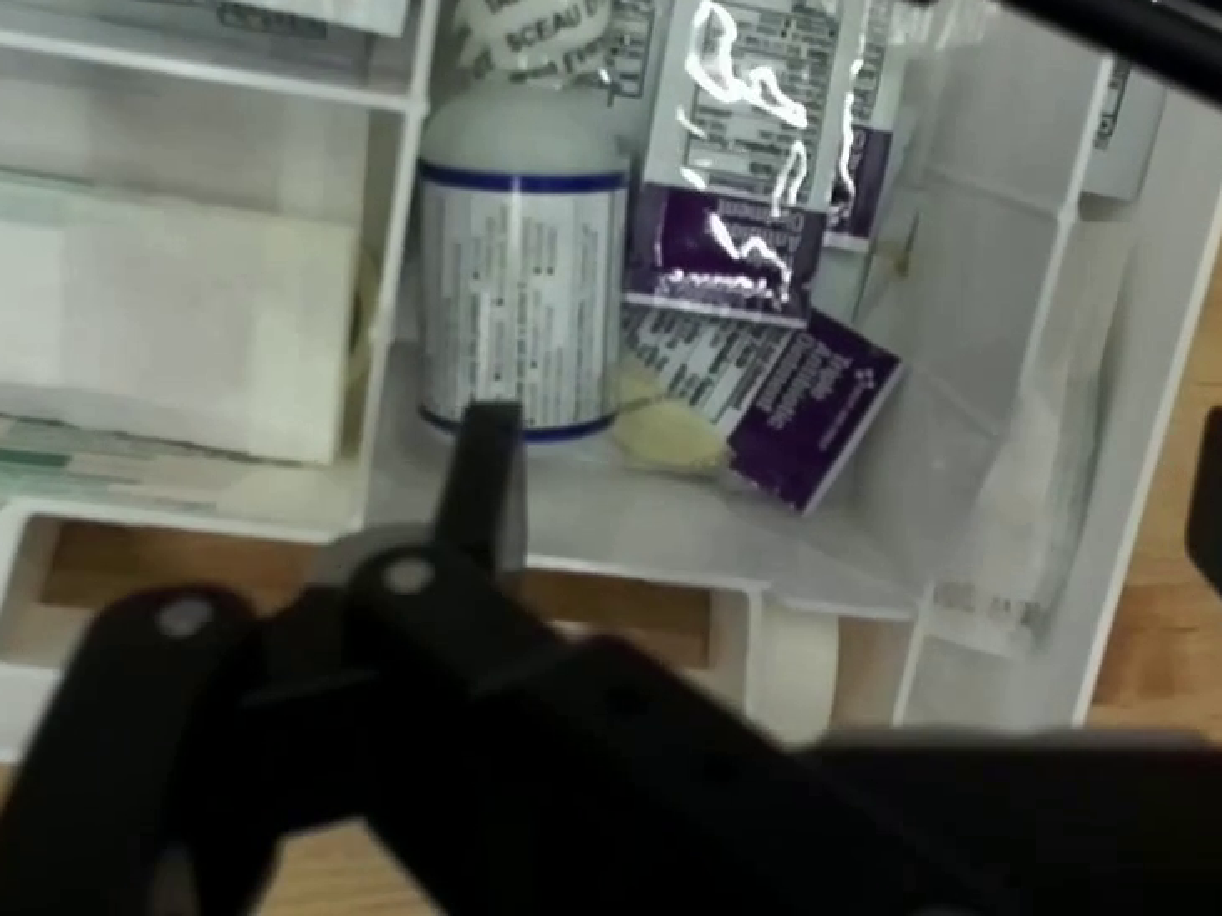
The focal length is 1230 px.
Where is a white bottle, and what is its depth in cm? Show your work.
Pixel: (520, 152)
Edge pixels: (421, 256), (621, 267)
Size in the image = sqrt((621 - 421)**2 + (267 - 256)**2) = 200 px
True size ~ 3.2 cm
Distance from the camera = focal length * true size / size in the image = 1230 * 3.2 / 200 = 19.7 cm
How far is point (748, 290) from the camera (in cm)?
21.7
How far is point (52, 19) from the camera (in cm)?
19.9
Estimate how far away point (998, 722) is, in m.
0.234
